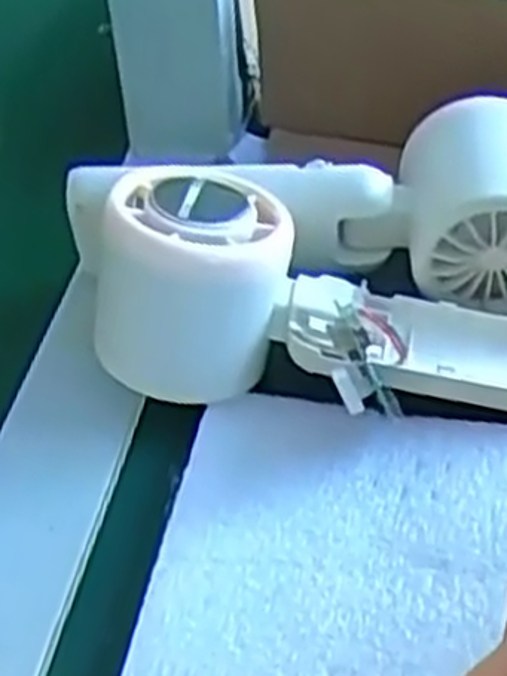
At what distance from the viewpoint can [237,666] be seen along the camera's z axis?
281 mm

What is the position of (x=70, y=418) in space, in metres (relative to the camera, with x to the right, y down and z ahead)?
(-0.056, 0.025, 0.348)

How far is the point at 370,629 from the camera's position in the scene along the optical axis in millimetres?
289

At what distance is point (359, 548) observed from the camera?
1.005ft

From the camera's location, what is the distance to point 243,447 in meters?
0.333

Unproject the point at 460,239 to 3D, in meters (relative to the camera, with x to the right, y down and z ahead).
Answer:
(0.067, -0.031, 0.355)

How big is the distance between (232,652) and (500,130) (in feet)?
0.655

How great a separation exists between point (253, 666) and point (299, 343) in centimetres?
10.2

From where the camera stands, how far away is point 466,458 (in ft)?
1.066

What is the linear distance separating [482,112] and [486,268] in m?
0.054

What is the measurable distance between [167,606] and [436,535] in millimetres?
78

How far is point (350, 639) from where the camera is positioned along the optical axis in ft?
0.940

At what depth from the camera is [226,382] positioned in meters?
0.342

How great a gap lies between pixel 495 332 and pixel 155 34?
168mm

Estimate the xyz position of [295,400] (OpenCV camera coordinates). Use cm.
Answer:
(1.3, 2.0, 34.3)

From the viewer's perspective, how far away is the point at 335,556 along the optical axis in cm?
30.5

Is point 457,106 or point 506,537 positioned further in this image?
point 457,106

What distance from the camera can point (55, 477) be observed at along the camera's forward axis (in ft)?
1.101

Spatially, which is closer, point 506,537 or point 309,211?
point 506,537

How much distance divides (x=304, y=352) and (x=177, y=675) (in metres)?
0.107
